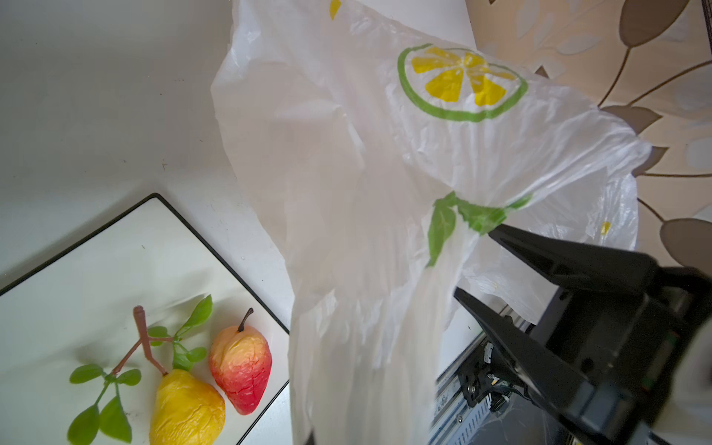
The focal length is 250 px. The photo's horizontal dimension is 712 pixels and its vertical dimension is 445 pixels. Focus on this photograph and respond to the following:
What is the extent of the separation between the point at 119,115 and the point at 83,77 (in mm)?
36

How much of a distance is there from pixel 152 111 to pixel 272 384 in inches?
11.18

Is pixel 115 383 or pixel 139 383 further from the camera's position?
pixel 139 383

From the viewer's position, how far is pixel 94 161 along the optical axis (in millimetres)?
213

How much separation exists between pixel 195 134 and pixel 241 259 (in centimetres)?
13.0

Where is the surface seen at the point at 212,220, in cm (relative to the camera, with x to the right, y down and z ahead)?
(-14.9, -0.2, 25.8)

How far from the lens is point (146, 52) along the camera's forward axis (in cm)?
24.0

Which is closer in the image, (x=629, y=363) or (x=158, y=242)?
(x=629, y=363)

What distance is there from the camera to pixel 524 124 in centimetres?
10.0

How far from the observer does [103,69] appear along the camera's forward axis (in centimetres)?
22.3

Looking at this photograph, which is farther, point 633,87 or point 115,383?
point 633,87

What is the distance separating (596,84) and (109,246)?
0.80 metres

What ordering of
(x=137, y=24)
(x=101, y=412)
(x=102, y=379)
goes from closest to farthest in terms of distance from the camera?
(x=101, y=412) < (x=102, y=379) < (x=137, y=24)

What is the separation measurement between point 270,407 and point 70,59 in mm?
359

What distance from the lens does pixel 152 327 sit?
217 millimetres

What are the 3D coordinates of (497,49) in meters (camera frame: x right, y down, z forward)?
(0.353, -0.406, 0.618)

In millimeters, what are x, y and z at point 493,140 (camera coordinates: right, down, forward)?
(55, -31, 99)

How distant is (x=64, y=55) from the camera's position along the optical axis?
21.0 centimetres

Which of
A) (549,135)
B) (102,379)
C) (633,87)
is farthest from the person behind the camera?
(633,87)

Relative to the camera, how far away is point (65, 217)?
7.90 inches

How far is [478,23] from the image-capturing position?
635mm

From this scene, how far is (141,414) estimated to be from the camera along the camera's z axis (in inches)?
8.26

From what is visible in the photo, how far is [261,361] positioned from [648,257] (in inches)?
10.48
